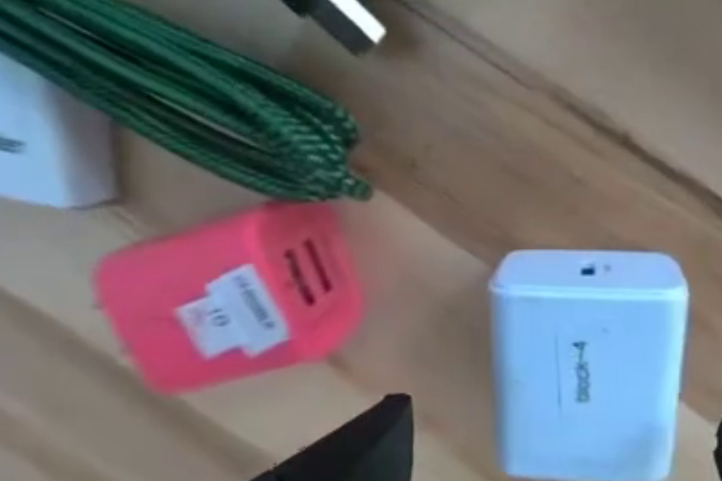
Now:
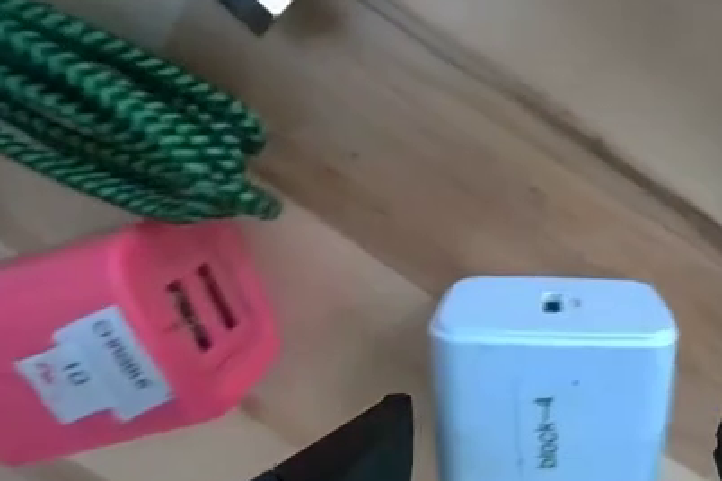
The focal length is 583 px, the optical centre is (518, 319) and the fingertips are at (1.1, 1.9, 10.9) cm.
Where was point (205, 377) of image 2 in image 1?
[312, 325]
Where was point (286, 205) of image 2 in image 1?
[375, 191]
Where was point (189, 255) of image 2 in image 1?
[298, 231]
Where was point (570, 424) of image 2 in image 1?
[600, 364]
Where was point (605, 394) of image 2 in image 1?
[630, 339]
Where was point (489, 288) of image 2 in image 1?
[536, 257]
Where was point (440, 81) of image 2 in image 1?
[502, 91]
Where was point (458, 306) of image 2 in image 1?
[511, 269]
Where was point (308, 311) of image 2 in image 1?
[387, 279]
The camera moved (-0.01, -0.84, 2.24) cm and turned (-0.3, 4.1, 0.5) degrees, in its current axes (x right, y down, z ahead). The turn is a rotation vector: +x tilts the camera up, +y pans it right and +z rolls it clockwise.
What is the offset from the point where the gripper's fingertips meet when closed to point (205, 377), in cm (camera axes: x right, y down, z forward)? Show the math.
Same point in image 1: (312, 325)
Lens distortion: small
Corrected for the turn = (312, 325) rotated by (0.3, -4.1, -0.5) degrees = (264, 324)
Parallax in x = 264 - 205 = 59 px
Pixels from centre = 264 - 518 = -254 px
Depth = (focal length · move right - pixels from centre · move ahead) / parallax = (583 · (-0.01) - (-254) · 2.24) / 59 = (-5.83 - (-568.96)) / 59 = 563.13 / 59 = 9.5 cm
Right of the camera = (x - centre x) · depth / focal length = (205 - 518) · 9.5 / 583 = -5.1 cm
Down from the camera = (y - centre y) · depth / focal length = (377 - 319) · 9.5 / 583 = 0.9 cm
From the fingertips = (right, down, depth) - fingertips = (-5.1, 0.9, 9.5) - (1.1, 1.9, 10.9) = (-6.2, -1.0, -1.4) cm
Between the fingers? no
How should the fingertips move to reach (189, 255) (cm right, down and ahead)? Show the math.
Same point in image 1: (298, 231)
Lens distortion: small
Corrected for the turn = (298, 231) rotated by (0.3, -4.1, -0.5) degrees = (248, 227)
Parallax in x = 248 - 189 = 59 px
Pixels from centre = 248 - 518 = -270 px
Depth = (focal length · move right - pixels from centre · move ahead) / parallax = (583 · (-0.01) - (-270) · 2.24) / 59 = (-5.83 - (-604.8)) / 59 = 598.97 / 59 = 10.2 cm
Right of the camera = (x - centre x) · depth / focal length = (189 - 518) · 10.2 / 583 = -5.8 cm
Down from the camera = (y - centre y) · depth / focal length = (255 - 319) · 10.2 / 583 = -1.1 cm
From the fingertips = (right, down, depth) - fingertips = (-5.8, -1.1, 10.2) - (1.1, 1.9, 10.9) = (-6.9, -3.0, -0.7) cm
Between the fingers? no
